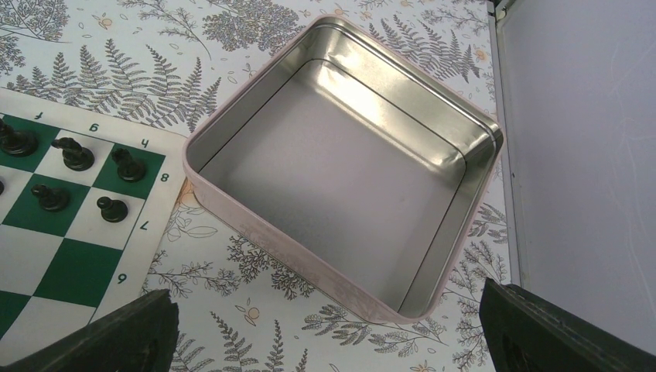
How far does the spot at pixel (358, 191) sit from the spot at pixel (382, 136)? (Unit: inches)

It's about 2.5 in.

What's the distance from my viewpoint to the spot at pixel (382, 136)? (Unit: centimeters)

Its depth is about 30.8 cm.

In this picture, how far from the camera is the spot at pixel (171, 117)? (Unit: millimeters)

264 mm.

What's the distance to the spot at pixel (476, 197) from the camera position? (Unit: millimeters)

The depth is 247 mm.

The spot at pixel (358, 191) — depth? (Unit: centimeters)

Close to 28.0 cm.

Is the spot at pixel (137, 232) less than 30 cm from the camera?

Yes.

